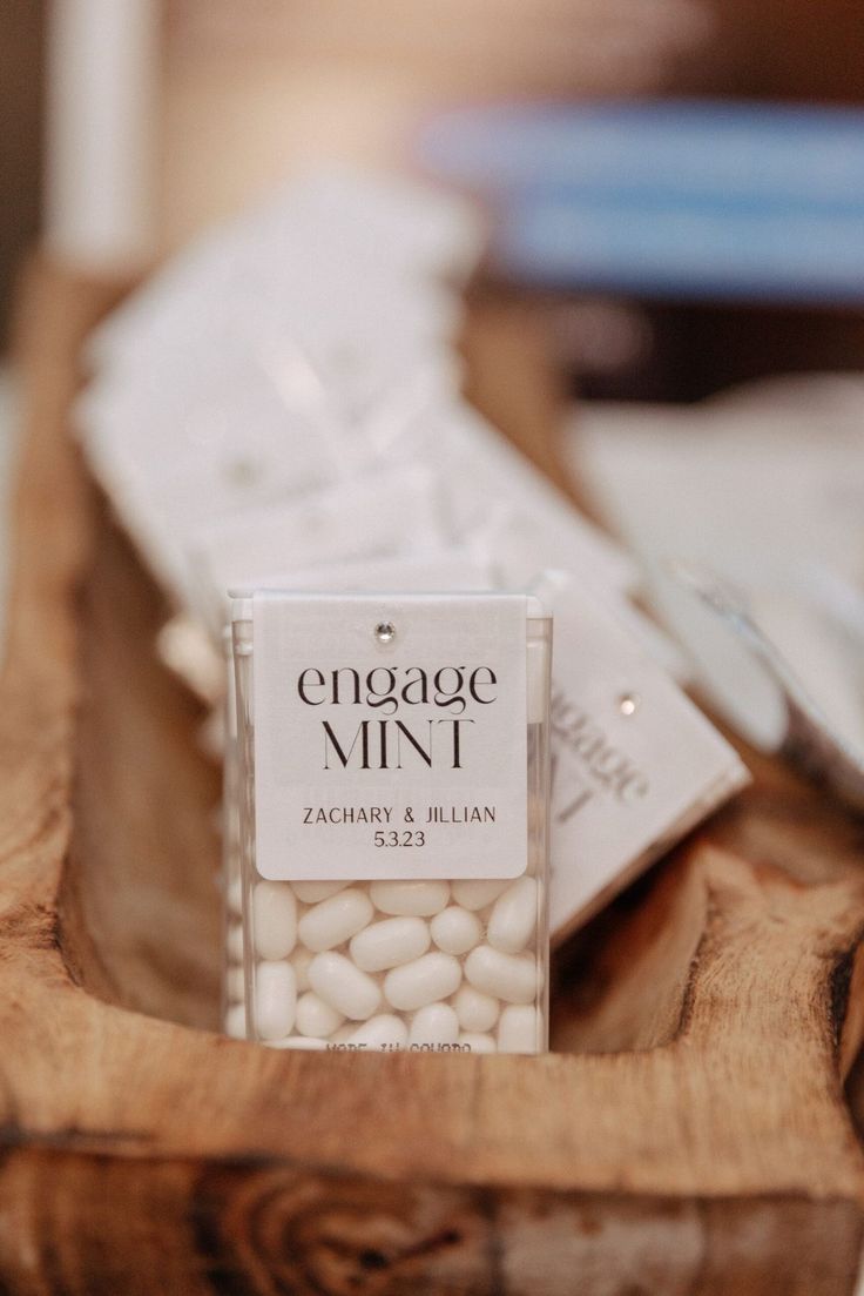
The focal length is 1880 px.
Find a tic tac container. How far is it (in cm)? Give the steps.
Pixel: (396, 820)
Endpoints: (384, 595), (403, 1046)
Span in pixels = √((403 − 384)² + (1046 − 595)²) = 451 px
Actual span ≈ 5.5 cm
Depth = focal length × actual span ÷ span in pixels = 1880 × 5.5 ÷ 451 = 22.9 cm
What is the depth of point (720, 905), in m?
0.245
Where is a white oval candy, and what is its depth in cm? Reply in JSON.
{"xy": [513, 917], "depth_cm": 22.9}
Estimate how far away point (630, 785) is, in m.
0.254
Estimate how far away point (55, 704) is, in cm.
27.9
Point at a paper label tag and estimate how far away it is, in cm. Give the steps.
Pixel: (390, 734)
Endpoints: (387, 595), (396, 878)
Span in pixels = √((396 − 387)² + (878 − 595)²) = 283 px
Actual span ≈ 3.4 cm
Depth = focal length × actual span ÷ span in pixels = 1880 × 3.4 ÷ 283 = 22.6 cm
